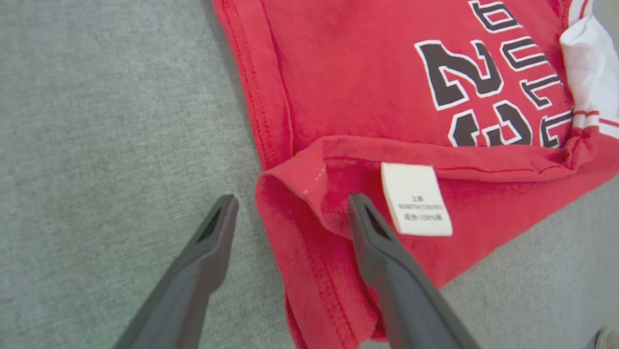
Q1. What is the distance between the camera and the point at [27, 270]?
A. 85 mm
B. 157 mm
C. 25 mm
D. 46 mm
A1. A. 85 mm

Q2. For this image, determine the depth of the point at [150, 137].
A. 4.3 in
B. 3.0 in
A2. A. 4.3 in

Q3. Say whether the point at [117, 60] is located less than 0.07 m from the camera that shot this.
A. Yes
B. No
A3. B. No

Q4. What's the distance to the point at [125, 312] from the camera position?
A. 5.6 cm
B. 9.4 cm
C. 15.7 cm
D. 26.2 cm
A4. B. 9.4 cm

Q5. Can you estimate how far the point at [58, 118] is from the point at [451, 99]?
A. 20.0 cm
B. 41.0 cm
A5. A. 20.0 cm

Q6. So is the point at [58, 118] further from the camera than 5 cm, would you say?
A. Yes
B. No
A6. A. Yes

